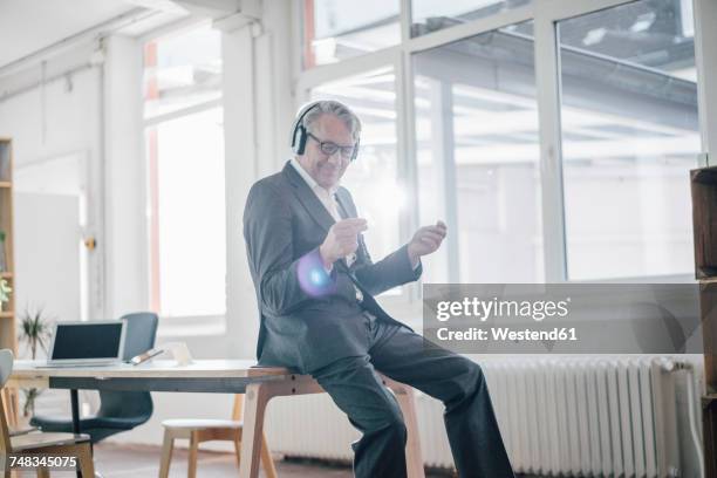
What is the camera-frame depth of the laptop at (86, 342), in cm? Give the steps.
Edges: (52, 344), (123, 341)
Physical span across the view: about 30.0 cm
Span in pixels = sqrt((123 - 52)^2 + (344 - 341)^2) = 71 px
Focal length: about 920 px
Distance from the camera = focal length * physical span / span in pixels = 920 * 30.0 / 71 = 388.7 cm
